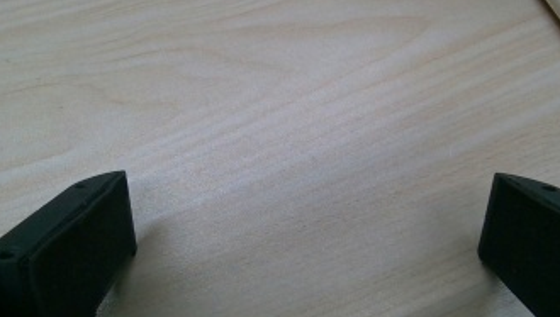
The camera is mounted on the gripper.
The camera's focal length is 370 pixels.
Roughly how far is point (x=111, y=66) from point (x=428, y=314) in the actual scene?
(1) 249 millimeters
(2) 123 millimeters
(2) 123 millimeters

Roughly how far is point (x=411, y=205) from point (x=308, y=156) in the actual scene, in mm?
32 millimeters

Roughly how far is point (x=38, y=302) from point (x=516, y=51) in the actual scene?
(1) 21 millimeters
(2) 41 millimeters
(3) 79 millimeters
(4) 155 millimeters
(4) 155 millimeters

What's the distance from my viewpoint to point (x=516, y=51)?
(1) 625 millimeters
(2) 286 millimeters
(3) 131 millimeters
(3) 131 millimeters

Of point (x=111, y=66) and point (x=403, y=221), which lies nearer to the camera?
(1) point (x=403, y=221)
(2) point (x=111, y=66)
(1) point (x=403, y=221)

